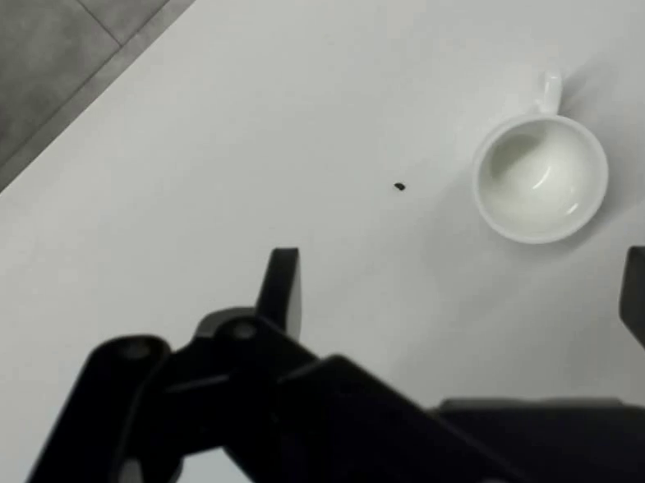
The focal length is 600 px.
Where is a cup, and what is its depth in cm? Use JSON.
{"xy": [539, 167], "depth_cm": 32.9}
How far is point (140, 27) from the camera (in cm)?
108.8
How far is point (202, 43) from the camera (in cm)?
32.2
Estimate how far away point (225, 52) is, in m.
0.32
